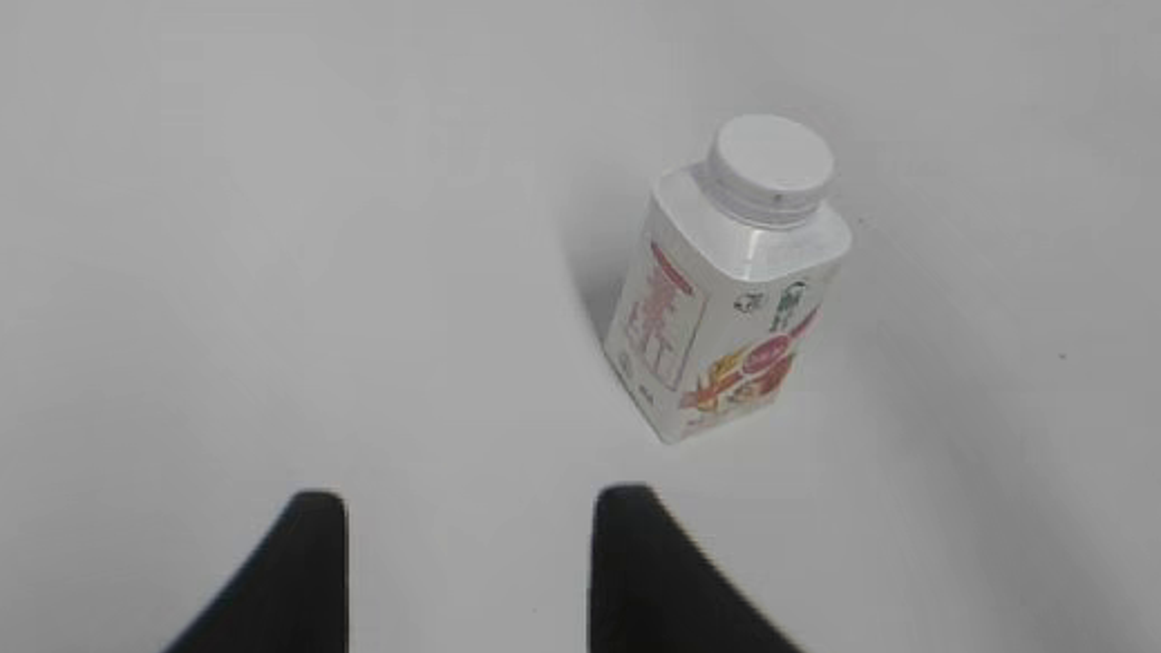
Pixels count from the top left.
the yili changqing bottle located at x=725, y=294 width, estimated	6.7 centimetres
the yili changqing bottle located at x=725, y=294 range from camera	36.7 centimetres
